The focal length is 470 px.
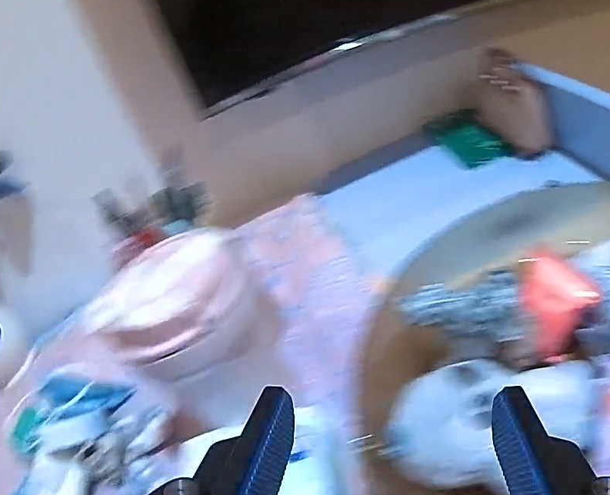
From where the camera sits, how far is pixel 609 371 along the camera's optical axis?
189 millimetres

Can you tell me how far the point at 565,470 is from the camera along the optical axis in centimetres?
7.0

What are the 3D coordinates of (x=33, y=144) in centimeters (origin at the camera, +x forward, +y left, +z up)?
(49.8, 33.2, 12.5)

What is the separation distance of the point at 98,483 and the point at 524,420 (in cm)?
37.6

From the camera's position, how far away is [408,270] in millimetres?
301

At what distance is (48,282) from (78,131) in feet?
0.718

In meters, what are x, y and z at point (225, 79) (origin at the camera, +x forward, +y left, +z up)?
(0.421, 0.078, 0.156)

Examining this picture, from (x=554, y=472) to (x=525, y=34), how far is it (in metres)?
0.642

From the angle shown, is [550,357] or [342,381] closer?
[550,357]

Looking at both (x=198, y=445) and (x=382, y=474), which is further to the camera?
(x=198, y=445)

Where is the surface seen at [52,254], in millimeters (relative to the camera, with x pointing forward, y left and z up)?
(576, 342, -4)

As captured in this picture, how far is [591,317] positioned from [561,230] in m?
0.103

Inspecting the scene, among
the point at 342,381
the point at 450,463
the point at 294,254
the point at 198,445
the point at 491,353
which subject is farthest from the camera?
the point at 294,254

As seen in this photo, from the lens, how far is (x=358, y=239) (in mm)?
479

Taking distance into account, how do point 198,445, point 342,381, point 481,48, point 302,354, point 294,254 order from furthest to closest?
point 481,48, point 294,254, point 302,354, point 342,381, point 198,445

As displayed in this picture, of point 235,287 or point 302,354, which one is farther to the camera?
point 302,354

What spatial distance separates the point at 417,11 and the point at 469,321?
1.079 feet

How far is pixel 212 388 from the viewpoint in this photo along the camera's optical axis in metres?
0.257

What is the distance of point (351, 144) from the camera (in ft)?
1.956

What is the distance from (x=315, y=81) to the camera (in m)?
0.542

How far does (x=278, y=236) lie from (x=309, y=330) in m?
0.147

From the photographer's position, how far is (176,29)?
1.277 ft

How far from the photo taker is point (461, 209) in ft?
1.487
